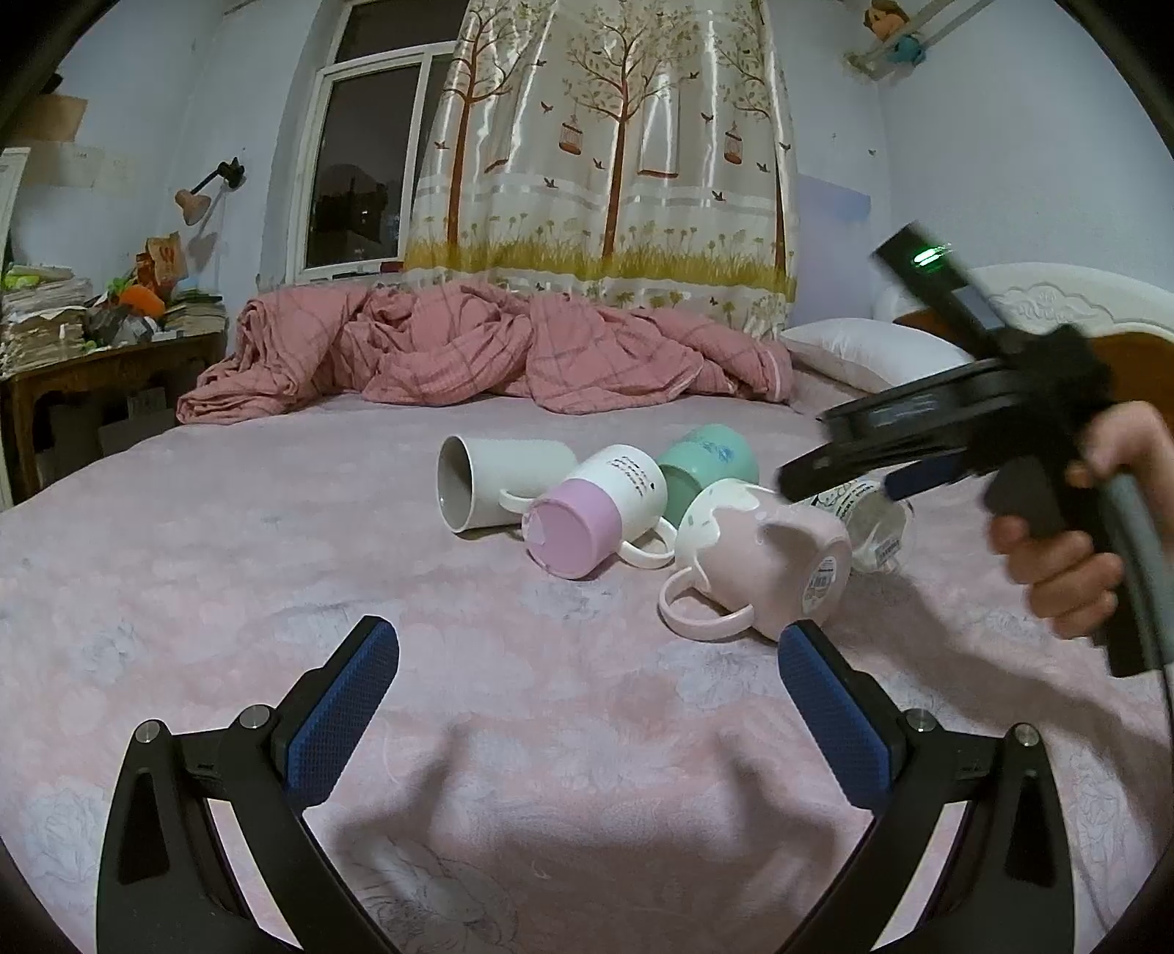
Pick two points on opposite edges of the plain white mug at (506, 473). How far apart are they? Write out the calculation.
Real size: about 7.3 cm
Edges: (504, 526), (508, 439)
Apparent size = sqrt((508 - 504)^2 + (526 - 439)^2) = 87 px
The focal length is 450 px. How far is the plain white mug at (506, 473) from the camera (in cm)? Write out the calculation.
Depth = focal length * real size / apparent size = 450 * 7.3 / 87 = 37.8 cm
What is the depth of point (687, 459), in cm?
38.0
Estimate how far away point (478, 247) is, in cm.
115.8
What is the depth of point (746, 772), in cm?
15.6
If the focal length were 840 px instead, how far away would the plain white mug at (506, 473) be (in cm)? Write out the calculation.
Depth = focal length * real size / apparent size = 840 * 7.3 / 87 = 70.5 cm
